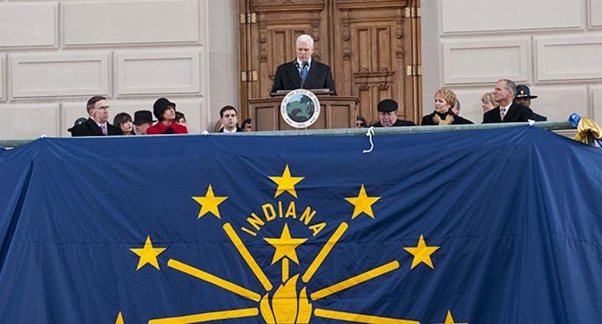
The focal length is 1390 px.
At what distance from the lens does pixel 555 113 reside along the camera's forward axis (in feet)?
59.3

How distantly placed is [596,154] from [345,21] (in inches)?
306

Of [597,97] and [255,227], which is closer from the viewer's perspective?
[255,227]

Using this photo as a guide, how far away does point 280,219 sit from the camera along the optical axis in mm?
11852

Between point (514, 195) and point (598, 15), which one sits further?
point (598, 15)

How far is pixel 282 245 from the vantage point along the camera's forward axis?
464 inches

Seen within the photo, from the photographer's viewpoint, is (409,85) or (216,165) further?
(409,85)

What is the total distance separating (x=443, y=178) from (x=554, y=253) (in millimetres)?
1128

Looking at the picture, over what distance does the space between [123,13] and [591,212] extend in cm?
895

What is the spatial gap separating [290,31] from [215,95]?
1438 mm

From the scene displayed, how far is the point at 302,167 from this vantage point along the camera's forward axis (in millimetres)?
11914

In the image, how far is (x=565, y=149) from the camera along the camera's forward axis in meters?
11.8

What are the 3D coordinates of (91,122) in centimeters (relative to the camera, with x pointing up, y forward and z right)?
(44, 1554, -234)

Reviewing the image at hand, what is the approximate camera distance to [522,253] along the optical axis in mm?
11516

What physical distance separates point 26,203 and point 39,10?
24.0 ft

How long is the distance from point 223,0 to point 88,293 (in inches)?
319

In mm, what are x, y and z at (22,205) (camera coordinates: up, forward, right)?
(-382, 12078, -2418)

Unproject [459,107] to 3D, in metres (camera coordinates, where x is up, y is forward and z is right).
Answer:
(0.68, 17.16, 1.96)

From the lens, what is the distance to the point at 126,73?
1877 centimetres

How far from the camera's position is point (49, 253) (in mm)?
11922

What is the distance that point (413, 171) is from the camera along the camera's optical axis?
11820 millimetres
